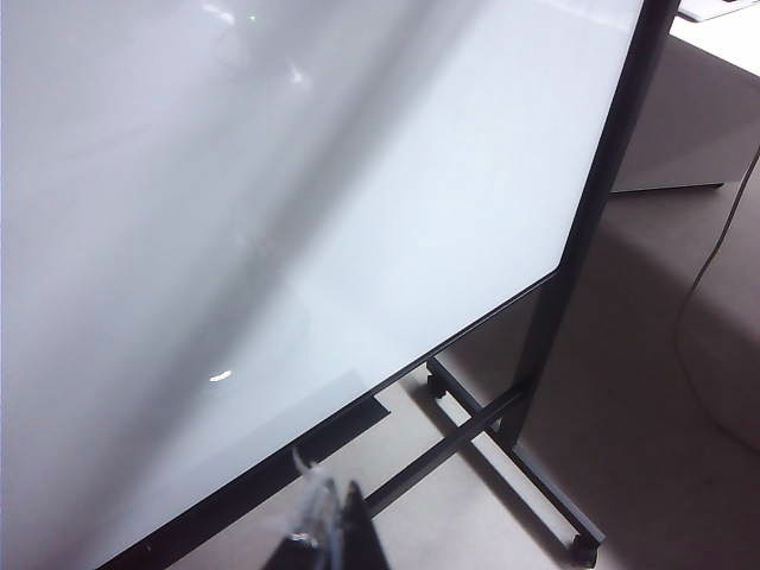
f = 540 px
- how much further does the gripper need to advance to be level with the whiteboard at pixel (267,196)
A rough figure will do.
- The whiteboard at pixel (267,196) lies ahead of the gripper tips, along the gripper axis, by 11 inches.
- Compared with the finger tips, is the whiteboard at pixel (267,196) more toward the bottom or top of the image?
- The whiteboard at pixel (267,196) is closer to the top edge than the finger tips.
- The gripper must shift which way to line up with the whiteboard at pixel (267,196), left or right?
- Compared with the jaws, the whiteboard at pixel (267,196) is off to the left.
